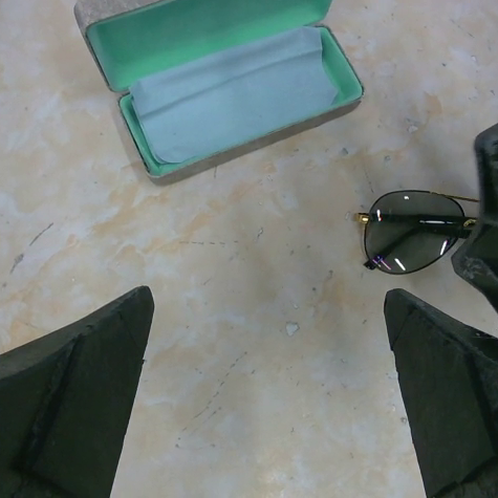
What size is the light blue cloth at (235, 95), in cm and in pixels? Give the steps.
Actual size ≈ 13.7 cm
Opposite edges: (142, 127), (323, 66)
Size in pixels = √((323 − 142)² + (127 − 66)²) = 191 px
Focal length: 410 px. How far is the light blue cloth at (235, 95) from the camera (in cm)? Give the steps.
Distance from the camera = focal length × actual size / size in pixels = 410 × 13.7 / 191 = 29.4 cm
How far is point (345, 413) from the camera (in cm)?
25.2
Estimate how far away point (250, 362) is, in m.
0.254
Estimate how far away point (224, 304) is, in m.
0.260
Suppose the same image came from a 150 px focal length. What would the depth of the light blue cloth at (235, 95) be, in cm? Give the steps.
Distance from the camera = focal length × actual size / size in pixels = 150 × 13.7 / 191 = 10.8 cm
